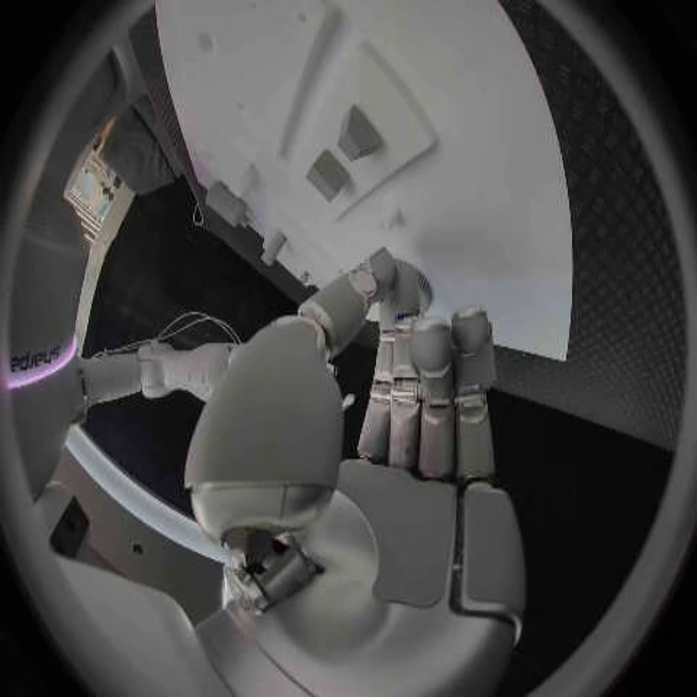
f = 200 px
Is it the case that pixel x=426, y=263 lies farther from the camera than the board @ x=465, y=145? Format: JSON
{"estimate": true}

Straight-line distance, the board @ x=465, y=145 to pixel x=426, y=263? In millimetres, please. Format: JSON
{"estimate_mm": 92}

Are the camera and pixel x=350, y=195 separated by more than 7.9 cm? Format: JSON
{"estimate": true}

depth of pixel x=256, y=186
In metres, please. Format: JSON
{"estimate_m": 0.185}

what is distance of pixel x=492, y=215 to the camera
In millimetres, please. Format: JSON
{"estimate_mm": 84}

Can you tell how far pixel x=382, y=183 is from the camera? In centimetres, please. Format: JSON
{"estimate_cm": 11.1}

